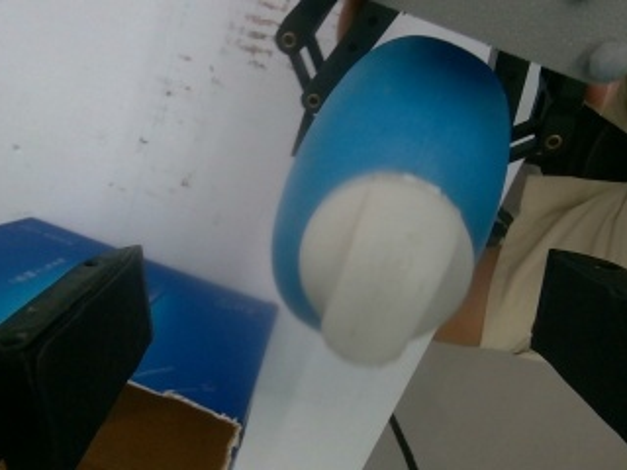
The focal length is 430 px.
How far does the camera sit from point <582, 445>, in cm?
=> 118.3
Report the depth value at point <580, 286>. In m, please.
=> 0.085
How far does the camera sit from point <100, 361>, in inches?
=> 3.0
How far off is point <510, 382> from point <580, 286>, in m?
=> 1.221
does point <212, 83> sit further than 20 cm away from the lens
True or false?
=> true
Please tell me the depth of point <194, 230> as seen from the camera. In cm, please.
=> 38.3
